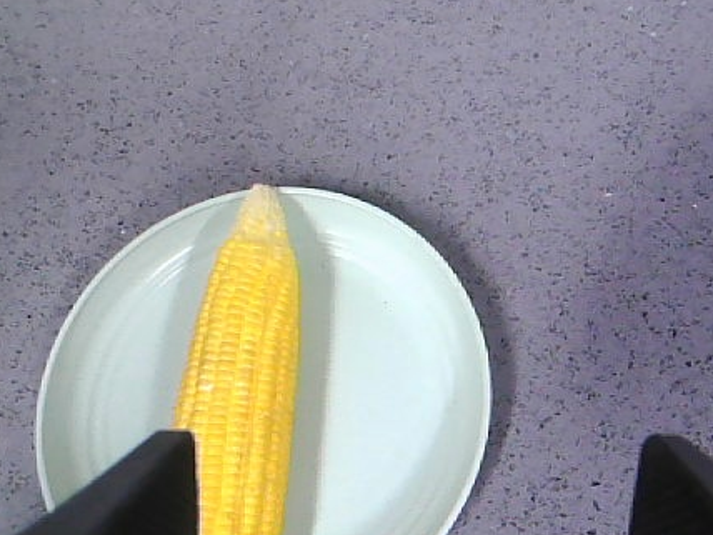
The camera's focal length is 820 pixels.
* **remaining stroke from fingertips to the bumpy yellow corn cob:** 19.0 cm
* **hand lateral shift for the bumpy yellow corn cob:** 6.8 cm left
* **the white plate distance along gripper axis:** 21.9 cm
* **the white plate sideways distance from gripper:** 0.8 cm left
